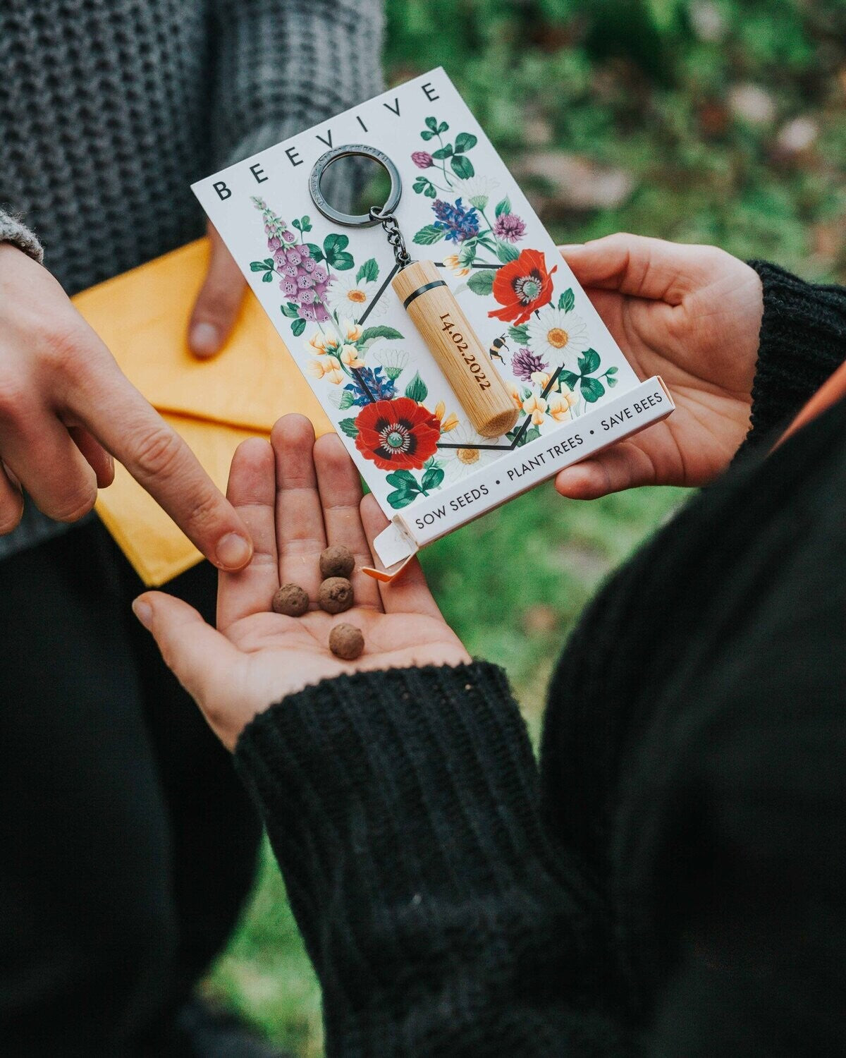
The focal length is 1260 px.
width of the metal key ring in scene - 0.031 m
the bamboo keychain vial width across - 0.015 m
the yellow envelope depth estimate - 0.449 m
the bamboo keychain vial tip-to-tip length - 0.107 m
